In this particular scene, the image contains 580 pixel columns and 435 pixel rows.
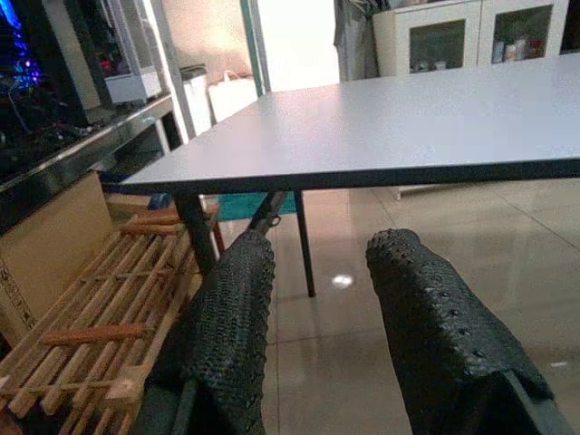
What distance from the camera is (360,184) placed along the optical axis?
1.297ft

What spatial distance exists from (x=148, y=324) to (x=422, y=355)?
0.58m

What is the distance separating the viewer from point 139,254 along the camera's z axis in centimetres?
81.7

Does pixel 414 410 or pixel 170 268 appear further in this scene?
pixel 170 268

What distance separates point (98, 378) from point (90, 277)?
28.5 centimetres

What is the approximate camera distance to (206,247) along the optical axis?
533 millimetres

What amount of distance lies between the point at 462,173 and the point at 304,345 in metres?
0.80

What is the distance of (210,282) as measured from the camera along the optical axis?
0.07 meters

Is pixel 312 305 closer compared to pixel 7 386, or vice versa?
pixel 7 386

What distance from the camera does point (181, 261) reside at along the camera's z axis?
2.478 feet

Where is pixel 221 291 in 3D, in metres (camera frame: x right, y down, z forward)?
(-0.014, 0.014, 0.071)

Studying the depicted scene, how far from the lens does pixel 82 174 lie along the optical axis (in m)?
0.85

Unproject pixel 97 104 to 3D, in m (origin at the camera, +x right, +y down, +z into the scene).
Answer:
(-0.517, -0.296, 0.965)

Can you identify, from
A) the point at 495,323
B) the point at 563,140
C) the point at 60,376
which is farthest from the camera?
the point at 60,376

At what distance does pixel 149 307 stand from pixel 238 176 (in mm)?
351

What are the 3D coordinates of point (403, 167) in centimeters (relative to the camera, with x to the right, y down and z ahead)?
(11.2, -5.0, 37.2)

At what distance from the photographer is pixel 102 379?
518 millimetres

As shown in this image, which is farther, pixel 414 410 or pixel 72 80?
pixel 72 80

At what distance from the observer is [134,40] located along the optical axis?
1.22 metres

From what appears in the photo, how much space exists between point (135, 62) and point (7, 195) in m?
0.77

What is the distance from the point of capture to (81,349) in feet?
1.80

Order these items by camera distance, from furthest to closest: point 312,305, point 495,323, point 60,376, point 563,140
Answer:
point 312,305
point 60,376
point 563,140
point 495,323

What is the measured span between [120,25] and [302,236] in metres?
0.89
